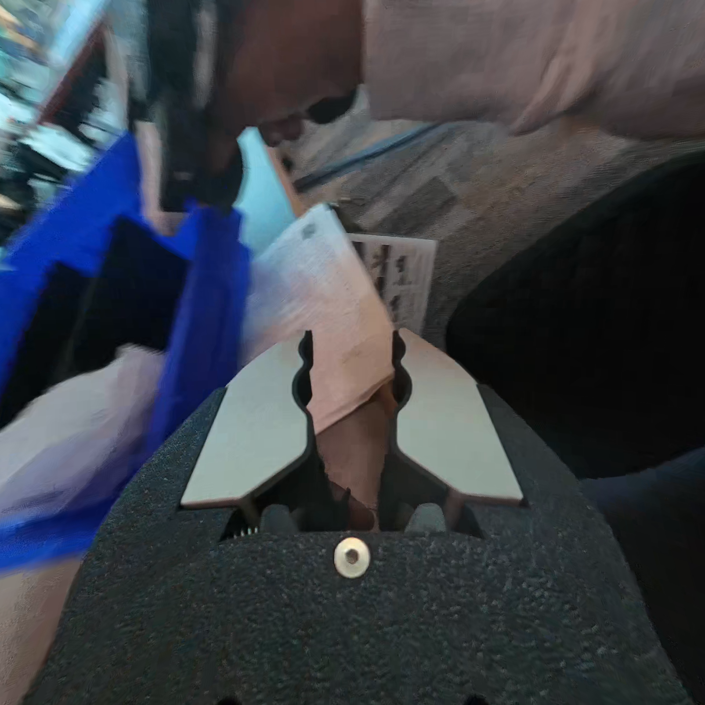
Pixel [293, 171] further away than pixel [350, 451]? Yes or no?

yes

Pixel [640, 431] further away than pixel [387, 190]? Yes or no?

no

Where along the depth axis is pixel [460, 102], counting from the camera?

14.5 centimetres

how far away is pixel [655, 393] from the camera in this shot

13.5 centimetres

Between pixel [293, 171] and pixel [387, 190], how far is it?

63.3 centimetres

